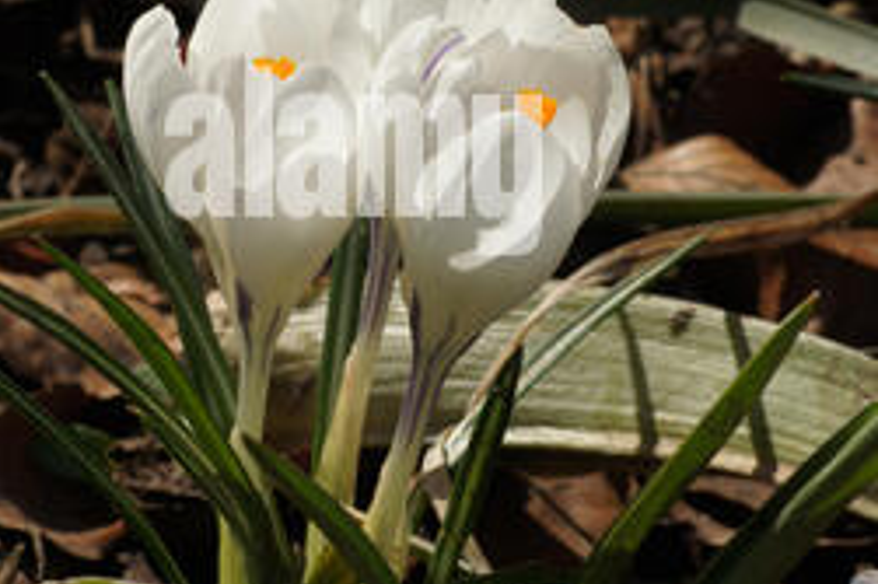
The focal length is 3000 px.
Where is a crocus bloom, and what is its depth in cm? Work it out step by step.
Pixel: (494, 218)
Endpoints: (376, 540), (564, 15)
Size in the image = sqrt((564 - 376)^2 + (540 - 15)^2) = 558 px
Real size: about 7.2 cm
Distance from the camera = focal length * real size / size in the image = 3000 * 7.2 / 558 = 38.7 cm
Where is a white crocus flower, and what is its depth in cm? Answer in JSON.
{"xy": [257, 155], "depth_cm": 38.6}
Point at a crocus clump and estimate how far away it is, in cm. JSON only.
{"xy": [383, 134], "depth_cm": 38.3}
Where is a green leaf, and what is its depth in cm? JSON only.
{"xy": [631, 543], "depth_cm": 41.1}
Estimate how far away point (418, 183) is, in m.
0.383
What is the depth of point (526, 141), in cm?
38.1
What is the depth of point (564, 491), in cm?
52.1
